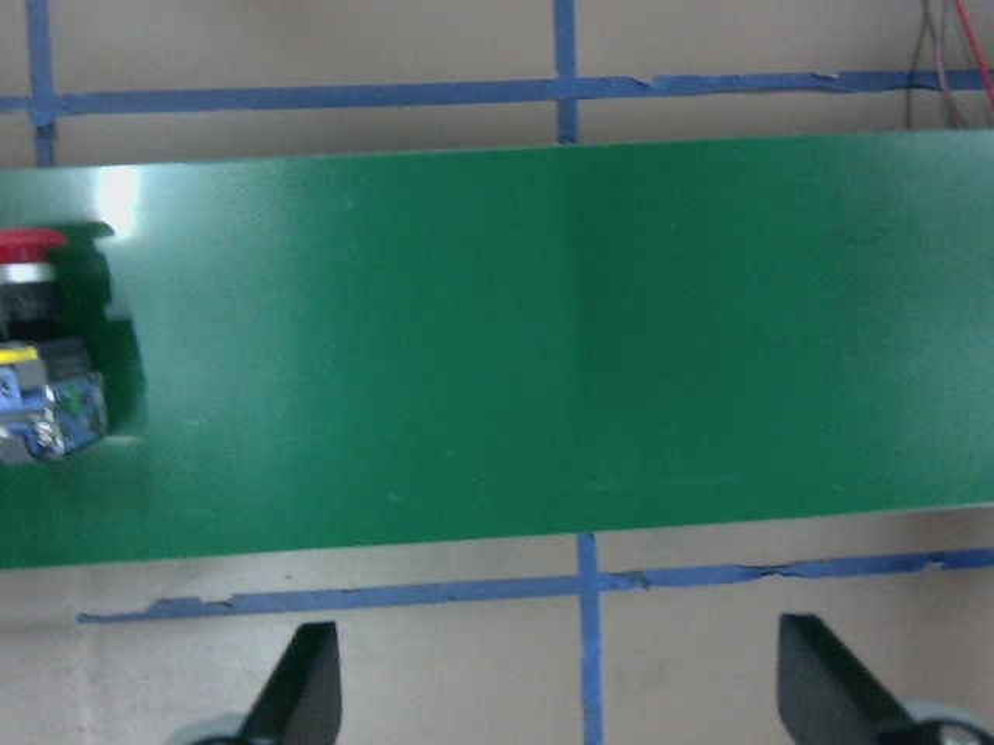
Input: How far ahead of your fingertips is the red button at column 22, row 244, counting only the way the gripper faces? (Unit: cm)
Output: Around 9.8 cm.
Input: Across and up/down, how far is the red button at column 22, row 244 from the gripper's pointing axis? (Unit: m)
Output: Left 0.177 m / up 0.092 m.
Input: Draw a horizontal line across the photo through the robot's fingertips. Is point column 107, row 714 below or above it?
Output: Below.
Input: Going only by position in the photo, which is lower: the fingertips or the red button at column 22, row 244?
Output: The fingertips.
